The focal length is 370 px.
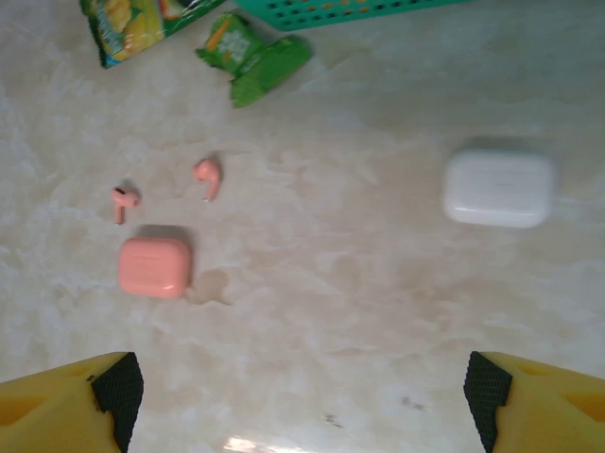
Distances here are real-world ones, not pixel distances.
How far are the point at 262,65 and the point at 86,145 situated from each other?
0.597ft

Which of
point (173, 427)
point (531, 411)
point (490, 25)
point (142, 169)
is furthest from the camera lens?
point (142, 169)

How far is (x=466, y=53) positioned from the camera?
24.0 centimetres

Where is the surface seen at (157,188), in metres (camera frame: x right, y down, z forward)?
(-0.118, -0.034, 0.302)

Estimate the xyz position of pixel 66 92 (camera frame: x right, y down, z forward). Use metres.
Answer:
(-0.219, -0.129, 0.341)

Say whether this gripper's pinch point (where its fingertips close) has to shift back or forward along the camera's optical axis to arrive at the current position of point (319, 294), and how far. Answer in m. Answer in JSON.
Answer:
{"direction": "forward", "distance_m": 0.162}

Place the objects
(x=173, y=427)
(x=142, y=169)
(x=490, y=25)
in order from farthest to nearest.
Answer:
(x=142, y=169), (x=173, y=427), (x=490, y=25)

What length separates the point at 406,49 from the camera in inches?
9.90

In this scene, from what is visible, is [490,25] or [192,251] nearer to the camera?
[490,25]

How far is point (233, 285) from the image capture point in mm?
274

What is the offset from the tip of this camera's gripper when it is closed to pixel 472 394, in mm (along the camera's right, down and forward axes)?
(44, 8, 5)

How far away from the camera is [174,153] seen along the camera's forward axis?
300 millimetres

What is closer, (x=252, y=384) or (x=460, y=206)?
(x=460, y=206)

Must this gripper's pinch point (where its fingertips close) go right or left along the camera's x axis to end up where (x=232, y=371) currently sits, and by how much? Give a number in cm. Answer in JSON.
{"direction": "left", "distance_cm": 5.2}

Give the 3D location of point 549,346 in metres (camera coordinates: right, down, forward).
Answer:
(0.143, 0.067, 0.212)

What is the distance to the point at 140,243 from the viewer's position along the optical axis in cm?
27.9

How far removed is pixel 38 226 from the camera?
338 millimetres

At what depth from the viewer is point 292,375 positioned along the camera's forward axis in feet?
0.838

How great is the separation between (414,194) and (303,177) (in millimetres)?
77

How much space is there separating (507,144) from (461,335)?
0.397 feet

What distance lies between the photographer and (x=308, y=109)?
269 mm

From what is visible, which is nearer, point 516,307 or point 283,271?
point 516,307

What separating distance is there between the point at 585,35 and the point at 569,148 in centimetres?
6.9

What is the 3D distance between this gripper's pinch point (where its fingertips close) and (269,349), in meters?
0.177

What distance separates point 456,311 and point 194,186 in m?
0.209

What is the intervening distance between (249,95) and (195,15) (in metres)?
0.096

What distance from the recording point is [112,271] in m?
0.309
